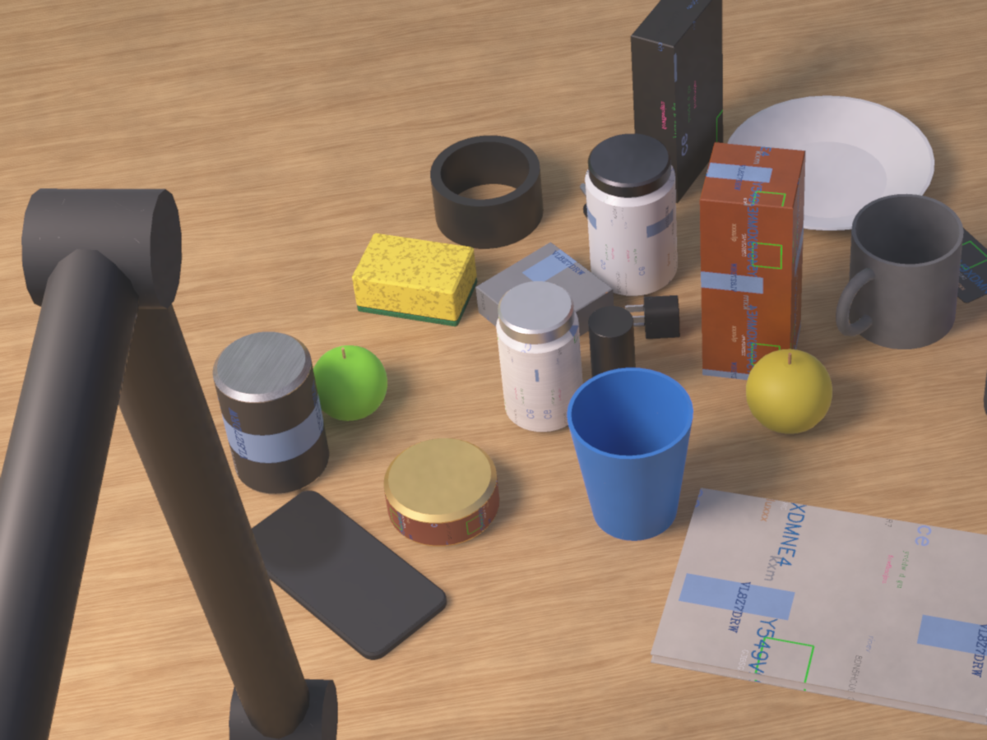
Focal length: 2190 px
Is the plate at (844, 153) nearer to the camera than the can at (442, 492), or the other way round? Answer in a sentence. -> That's the can.
Camera distance of the spot at (317, 618) in centimetres? Round it. Tell me briefly. -> Looks like 159 cm.
how far the plate at (844, 153) from the cup at (632, 428)
Report lengths in centimetres. Round it. Tell me briefly. -> Roughly 41 cm in a straight line.
